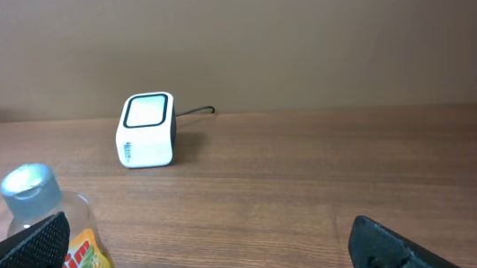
**Is the arm lined up on the grey-capped bottle at (35, 198), give or take 5 cm? Answer yes or no.**
no

**The grey-capped bottle at (35, 198): still ahead of the fingertips after they advance 9 cm in the direction they face? Answer yes or no.**
no

